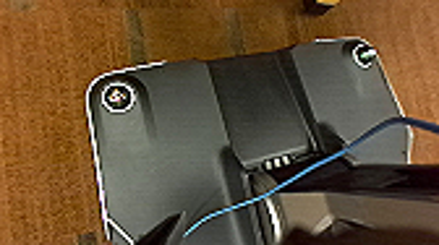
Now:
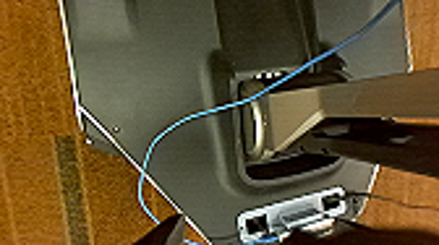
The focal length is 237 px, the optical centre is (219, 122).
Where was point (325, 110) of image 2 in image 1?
[334, 214]
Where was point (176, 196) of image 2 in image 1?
out of view
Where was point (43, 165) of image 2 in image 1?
out of view
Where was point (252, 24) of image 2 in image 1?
[254, 116]
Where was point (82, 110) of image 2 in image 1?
[110, 222]
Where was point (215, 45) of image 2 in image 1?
[224, 142]
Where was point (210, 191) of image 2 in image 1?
out of view
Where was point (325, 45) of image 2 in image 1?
[323, 125]
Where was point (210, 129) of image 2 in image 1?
[229, 222]
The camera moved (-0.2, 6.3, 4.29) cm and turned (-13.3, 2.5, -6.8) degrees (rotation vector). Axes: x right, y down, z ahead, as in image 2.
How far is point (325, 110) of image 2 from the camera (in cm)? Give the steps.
In image 1: (334, 214)
Lens distortion: small
Without the rotation = (334, 214) rotated by (13.3, -2.5, 6.8) degrees = (307, 165)
Shift in y = 165 - 110 = 55 px
Pixels from centre = 165 - 122 = 43 px
Depth = (focal length · move down - pixels from centre · move ahead) / shift = (237 · 6.3 - 43 · 4.29) / 55 = (1493.1 - 184.47) / 55 = 1308.63 / 55 = 23.8 cm
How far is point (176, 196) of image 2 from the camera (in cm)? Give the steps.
In image 1: out of view, so can't triangulate
Depth ≈ 37.4 cm
